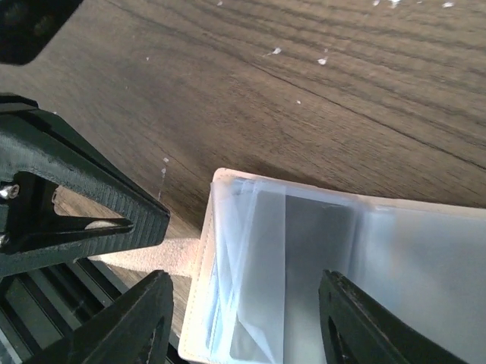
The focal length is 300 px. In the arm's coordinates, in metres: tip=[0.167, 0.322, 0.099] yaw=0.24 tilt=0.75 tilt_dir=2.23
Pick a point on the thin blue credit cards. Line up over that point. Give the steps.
Thin blue credit cards: at (262, 265)
Spot straight below the gripper: (290, 275)
Offset right in the image ≈ -0.013 m
Offset up in the image ≈ 0.005 m
Image right, in the arm's axes = (cos(yaw), sin(yaw)) = (cos(0.24), sin(0.24)) = (0.971, 0.238)
Image up, in the arm's axes = (-sin(yaw), cos(yaw)) = (-0.238, 0.971)
Move = offset right × image right + offset up × image up = -0.013 × (0.971, 0.238) + 0.005 × (-0.238, 0.971) = (-0.014, 0.002) m
New position = tip + move = (0.167, 0.322) + (-0.014, 0.002) = (0.153, 0.324) m
Distance to move = √((-0.014)² + 0.002²) = 0.014 m
Already lined up (within 0.02 m)? 0.014 < 0.02, so yes
